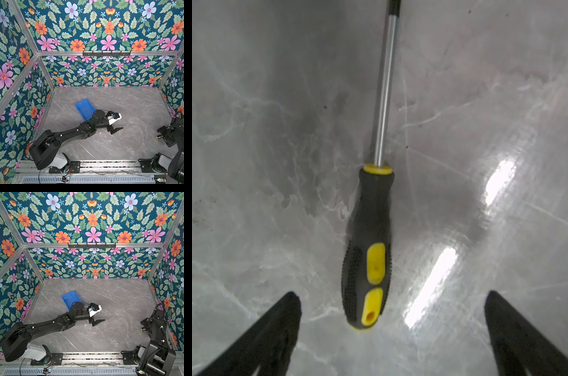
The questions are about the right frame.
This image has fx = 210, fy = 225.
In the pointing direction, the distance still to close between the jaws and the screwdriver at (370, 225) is 20 millimetres.
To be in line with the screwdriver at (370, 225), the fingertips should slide 7 millimetres left.
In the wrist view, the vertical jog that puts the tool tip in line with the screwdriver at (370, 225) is 25 millimetres up.
